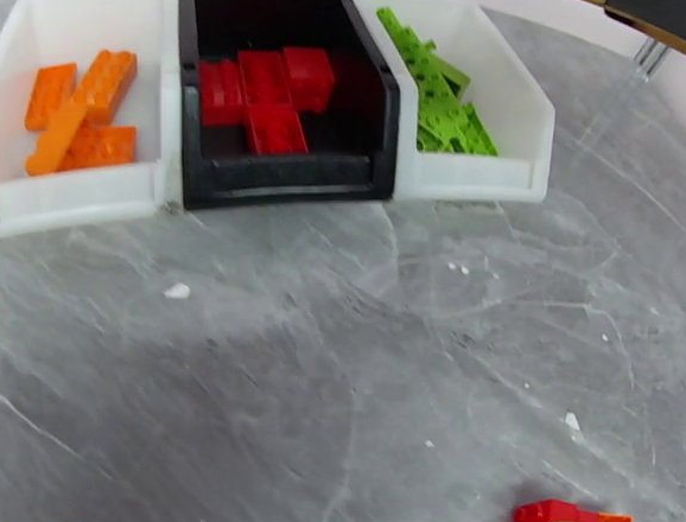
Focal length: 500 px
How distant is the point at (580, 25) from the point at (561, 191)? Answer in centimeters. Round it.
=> 40 cm.
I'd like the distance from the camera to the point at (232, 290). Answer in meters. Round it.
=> 0.27 m.
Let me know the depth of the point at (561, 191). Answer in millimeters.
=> 386 mm.
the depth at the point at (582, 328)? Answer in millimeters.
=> 317 mm.
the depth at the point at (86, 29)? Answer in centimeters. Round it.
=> 30 cm.
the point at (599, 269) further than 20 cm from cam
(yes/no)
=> Yes.
